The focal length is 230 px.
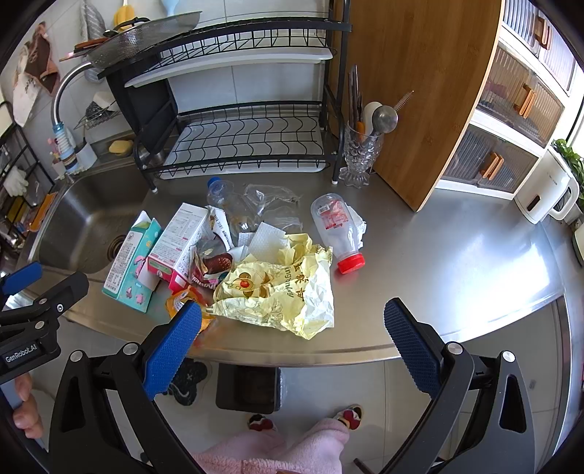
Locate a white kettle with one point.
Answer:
(548, 189)

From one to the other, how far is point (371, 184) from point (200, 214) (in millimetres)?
341

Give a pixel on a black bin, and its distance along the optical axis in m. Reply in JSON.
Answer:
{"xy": [248, 388], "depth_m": 0.741}

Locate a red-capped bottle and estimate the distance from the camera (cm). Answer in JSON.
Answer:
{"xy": [338, 228], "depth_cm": 32.0}

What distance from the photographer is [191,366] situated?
0.93 meters

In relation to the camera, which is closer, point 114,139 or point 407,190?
point 407,190

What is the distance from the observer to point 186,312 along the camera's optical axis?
9.7 cm

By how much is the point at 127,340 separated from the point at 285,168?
1.416ft

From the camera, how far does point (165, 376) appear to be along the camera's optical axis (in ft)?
0.23

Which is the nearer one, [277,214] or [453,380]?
[453,380]

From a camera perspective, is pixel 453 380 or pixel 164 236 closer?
pixel 453 380

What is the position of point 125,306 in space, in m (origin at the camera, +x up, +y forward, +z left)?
(-0.117, 0.302, 0.291)

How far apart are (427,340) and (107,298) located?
470 millimetres

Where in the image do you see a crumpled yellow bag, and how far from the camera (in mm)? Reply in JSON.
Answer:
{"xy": [281, 288], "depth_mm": 250}

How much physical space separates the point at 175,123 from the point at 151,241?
0.39m

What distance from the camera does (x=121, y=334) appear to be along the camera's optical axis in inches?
10.82

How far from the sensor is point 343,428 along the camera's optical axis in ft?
2.18

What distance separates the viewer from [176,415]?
30.21 inches

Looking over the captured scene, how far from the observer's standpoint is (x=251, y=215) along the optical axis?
1.102ft

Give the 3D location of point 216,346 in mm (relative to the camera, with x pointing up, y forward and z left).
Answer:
(-153, 280, 106)

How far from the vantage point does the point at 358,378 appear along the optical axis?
0.90m
